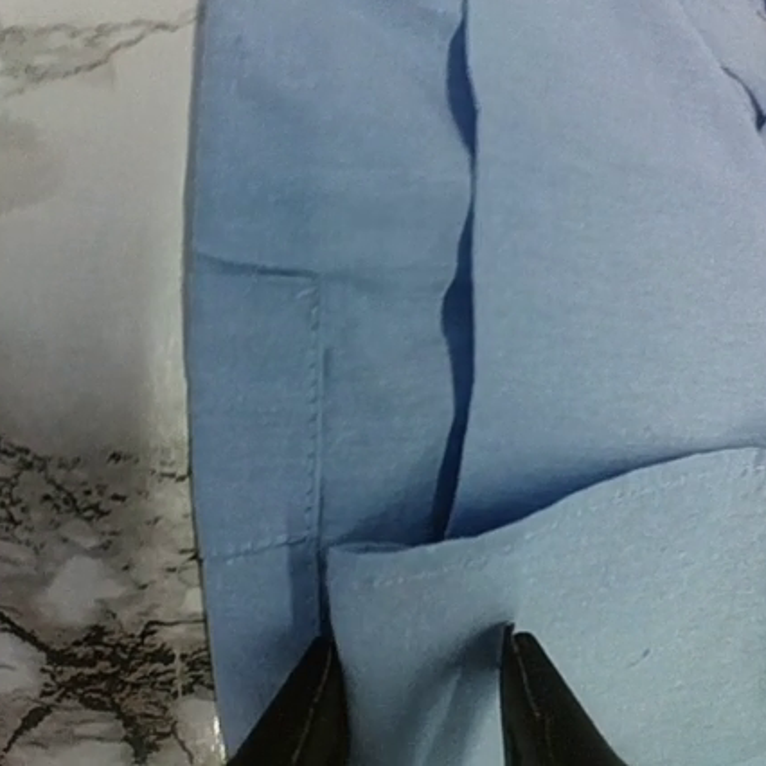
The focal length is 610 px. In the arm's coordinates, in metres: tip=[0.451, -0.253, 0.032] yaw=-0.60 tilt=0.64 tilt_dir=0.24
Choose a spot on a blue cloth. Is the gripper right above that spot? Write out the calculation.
Blue cloth: pixel (542, 365)
Spot straight below the gripper: (414, 652)
Offset right in the image ≈ 0.032 m
Offset up in the image ≈ 0.049 m
Image right, in the arm's axes = (cos(yaw), sin(yaw)) = (cos(-0.60), sin(-0.60)) = (0.825, -0.565)
Image up, in the arm's axes = (-sin(yaw), cos(yaw)) = (0.565, 0.825)
Move = offset right × image right + offset up × image up = 0.032 × (0.825, -0.565) + 0.049 × (0.565, 0.825) = (0.054, 0.022) m
Goal = tip + move = (0.451, -0.253) + (0.054, 0.022) = (0.505, -0.231) m
Distance to move = √(0.054² + 0.022²) = 0.058 m
Lined up (within 0.02 m)? 0.058 ≥ 0.02, so no
